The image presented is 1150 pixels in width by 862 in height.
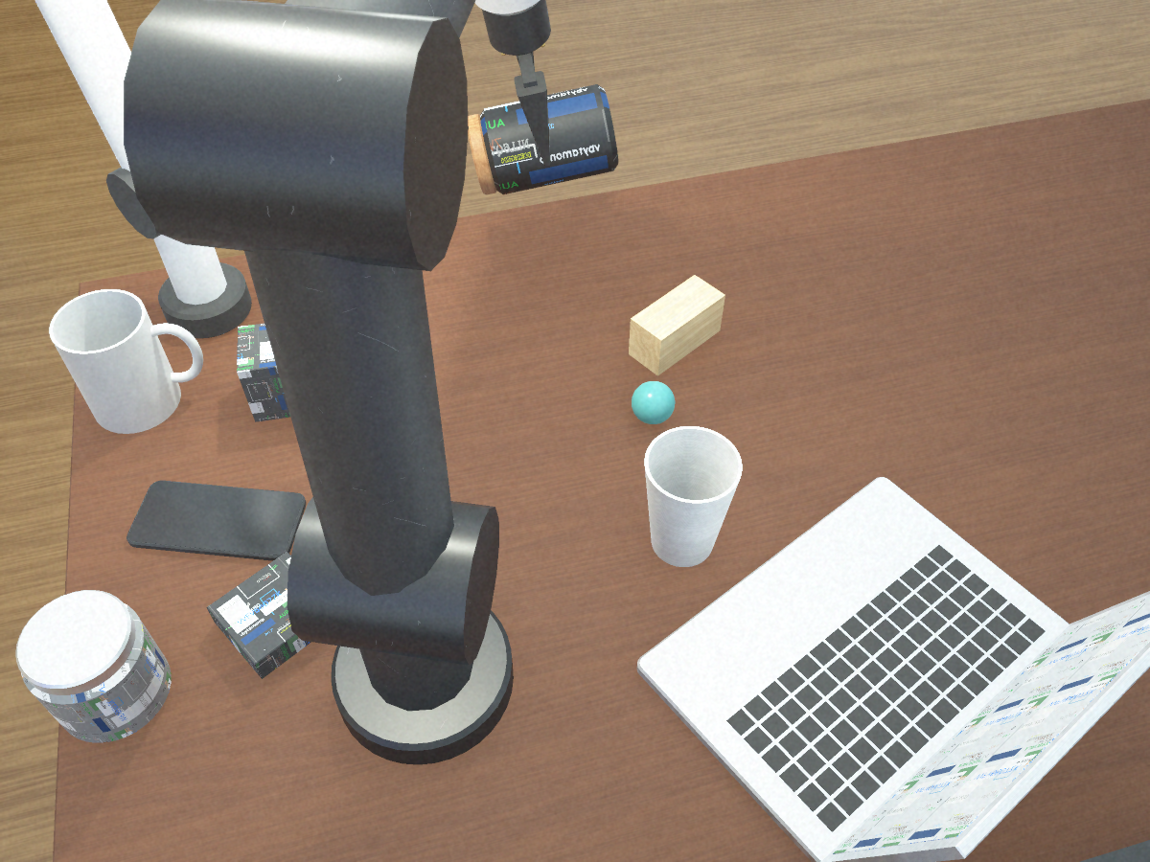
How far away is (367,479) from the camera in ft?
1.907

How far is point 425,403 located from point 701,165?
209.0 centimetres

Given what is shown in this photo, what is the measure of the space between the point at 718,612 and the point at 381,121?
1.897ft

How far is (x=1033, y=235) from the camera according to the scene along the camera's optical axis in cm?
120.9

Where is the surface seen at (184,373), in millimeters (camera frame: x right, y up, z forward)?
(-388, 58, 1026)

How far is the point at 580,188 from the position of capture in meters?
2.465

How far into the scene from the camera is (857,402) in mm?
1043

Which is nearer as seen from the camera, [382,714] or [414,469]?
[414,469]

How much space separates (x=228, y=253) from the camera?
2315 millimetres

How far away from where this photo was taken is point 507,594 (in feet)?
2.958

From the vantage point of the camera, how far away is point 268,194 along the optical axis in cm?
42.9

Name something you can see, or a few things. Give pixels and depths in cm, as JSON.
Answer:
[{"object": "block", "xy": [676, 325], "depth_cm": 104.0}]

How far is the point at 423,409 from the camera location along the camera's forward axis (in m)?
0.570

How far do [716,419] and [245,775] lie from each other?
21.06 inches

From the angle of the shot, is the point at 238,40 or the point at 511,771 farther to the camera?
the point at 511,771

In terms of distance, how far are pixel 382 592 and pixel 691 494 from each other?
352 millimetres

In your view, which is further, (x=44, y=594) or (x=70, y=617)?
(x=44, y=594)

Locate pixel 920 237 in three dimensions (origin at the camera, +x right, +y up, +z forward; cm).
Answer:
(40.4, 22.7, 120.7)
